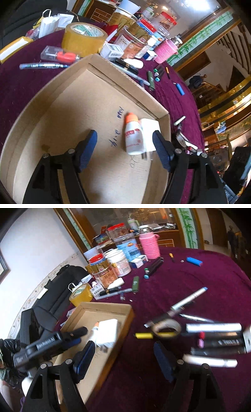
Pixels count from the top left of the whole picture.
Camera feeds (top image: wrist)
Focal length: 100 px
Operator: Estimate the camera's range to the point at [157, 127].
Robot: Looks like 6.7in.
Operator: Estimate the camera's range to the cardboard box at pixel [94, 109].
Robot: Looks like 5.5in.
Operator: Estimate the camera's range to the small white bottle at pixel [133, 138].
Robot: Looks like 5.2in.
